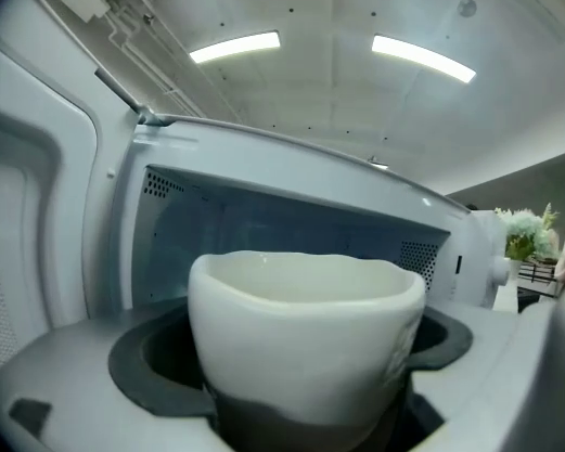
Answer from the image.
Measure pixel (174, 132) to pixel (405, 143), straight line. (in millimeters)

5327

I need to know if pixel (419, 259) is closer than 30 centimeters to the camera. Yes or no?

Yes.

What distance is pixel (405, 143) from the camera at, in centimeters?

348.0

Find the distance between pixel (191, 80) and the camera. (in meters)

2.403

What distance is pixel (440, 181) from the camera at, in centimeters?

273.4

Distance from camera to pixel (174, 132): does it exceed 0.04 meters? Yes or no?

Yes.

